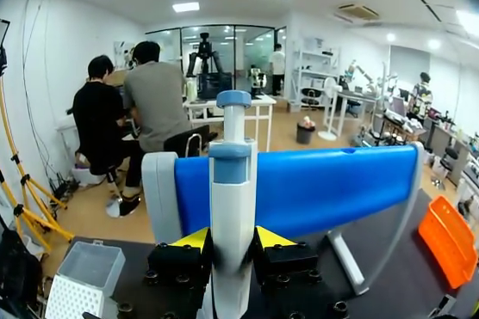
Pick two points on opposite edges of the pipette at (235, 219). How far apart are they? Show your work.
Actual size ≈ 2.4 cm
Endpoints: (210, 219), (254, 219)
Apparent size = 254 - 210 = 44 px
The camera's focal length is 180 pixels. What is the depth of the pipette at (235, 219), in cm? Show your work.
Depth = focal length · actual size / apparent size = 180 · 2.4 / 44 = 9.8 cm
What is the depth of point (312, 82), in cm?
387.9
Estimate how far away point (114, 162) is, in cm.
121.9
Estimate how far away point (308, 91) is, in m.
2.561
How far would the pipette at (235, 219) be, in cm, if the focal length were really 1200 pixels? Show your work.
Depth = focal length · actual size / apparent size = 1200 · 2.4 / 44 = 65.5 cm
